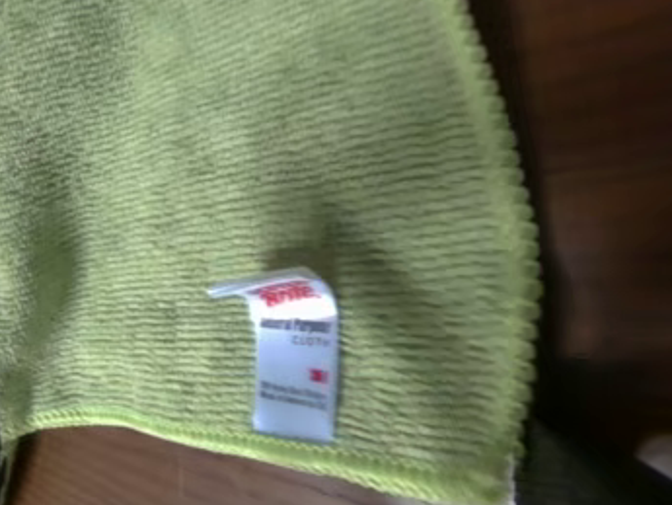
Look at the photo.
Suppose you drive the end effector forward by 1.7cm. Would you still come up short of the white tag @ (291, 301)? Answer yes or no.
Yes.
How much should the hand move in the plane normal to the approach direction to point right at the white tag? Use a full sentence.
Centering the claw on the white tag means moving it 0.7cm right and 0.8cm up.
